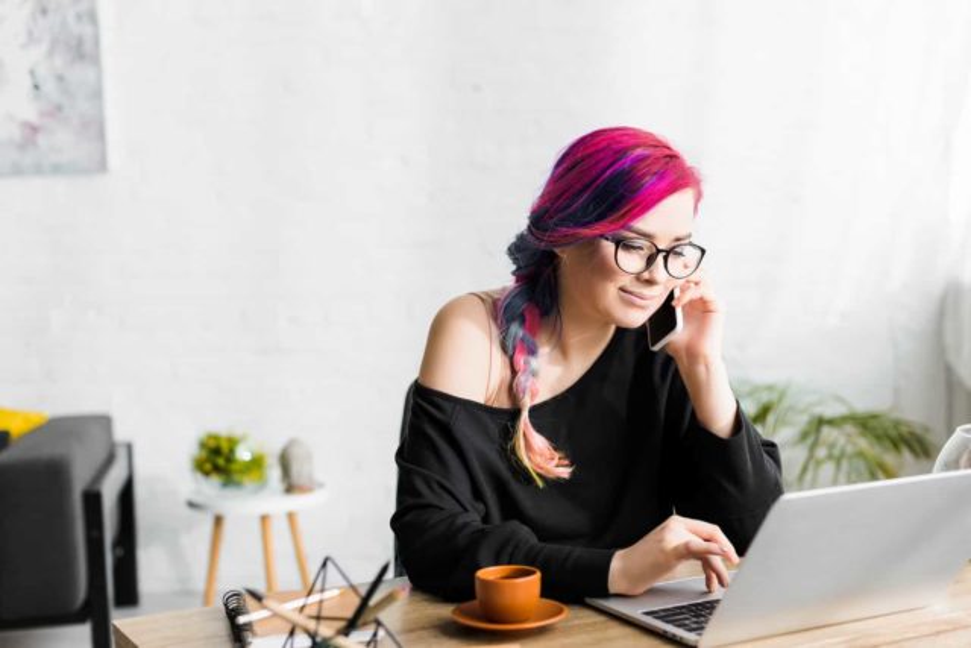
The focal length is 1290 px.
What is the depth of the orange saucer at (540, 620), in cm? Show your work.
Edges: (451, 617), (568, 612)
Actual span parallel to the image plane ≈ 11.9 cm
Span in pixels = √((568 - 451)² + (617 - 612)²) = 117 px
Depth = focal length × actual span / span in pixels = 1290 × 11.9 / 117 = 131.2 cm
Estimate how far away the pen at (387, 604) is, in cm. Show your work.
Edges: (360, 621), (408, 586)
Actual span parallel to the image plane ≈ 4.7 cm
Span in pixels = √((408 - 360)² + (621 - 586)²) = 59 px
Depth = focal length × actual span / span in pixels = 1290 × 4.7 / 59 = 102.8 cm
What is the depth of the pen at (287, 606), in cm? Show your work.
Edges: (235, 622), (341, 592)
Actual span parallel to the image plane ≈ 11.4 cm
Span in pixels = √((341 - 235)² + (622 - 592)²) = 110 px
Depth = focal length × actual span / span in pixels = 1290 × 11.4 / 110 = 133.7 cm
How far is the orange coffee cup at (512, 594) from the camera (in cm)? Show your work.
Edges: (475, 594), (541, 594)
Actual span parallel to the image plane ≈ 6.6 cm
Span in pixels = 541 - 475 = 66 px
Depth = focal length × actual span / span in pixels = 1290 × 6.6 / 66 = 129.0 cm
